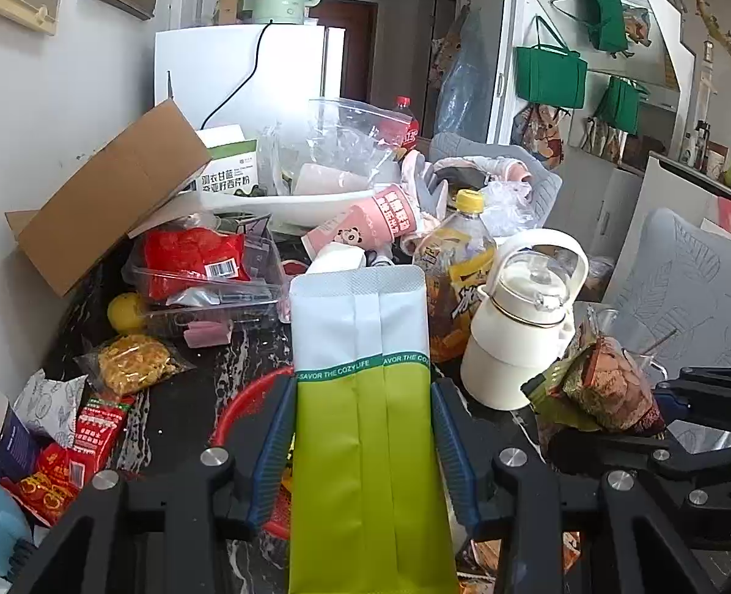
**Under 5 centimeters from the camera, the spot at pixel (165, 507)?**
No

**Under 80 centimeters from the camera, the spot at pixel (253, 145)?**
Yes

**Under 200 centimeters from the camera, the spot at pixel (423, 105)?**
No

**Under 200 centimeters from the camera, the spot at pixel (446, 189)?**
Yes

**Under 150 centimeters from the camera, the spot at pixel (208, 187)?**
Yes

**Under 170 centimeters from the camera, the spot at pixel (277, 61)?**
Yes

